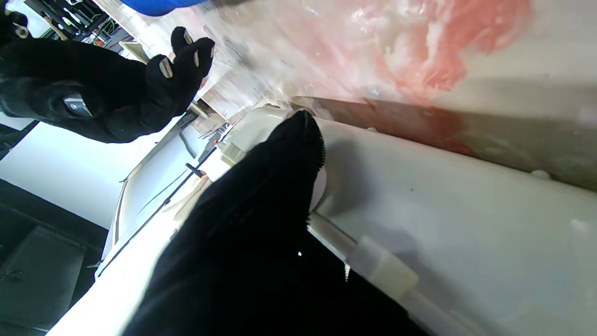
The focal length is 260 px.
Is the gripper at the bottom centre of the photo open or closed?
It cannot be determined clearly from this view whether the gripper is open or closed.
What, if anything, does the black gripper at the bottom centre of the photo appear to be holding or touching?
A white plastic part
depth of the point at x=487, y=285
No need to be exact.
Roughly 0.08 m
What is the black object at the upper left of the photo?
A black robotic hand
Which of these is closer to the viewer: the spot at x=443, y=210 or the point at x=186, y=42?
The spot at x=443, y=210
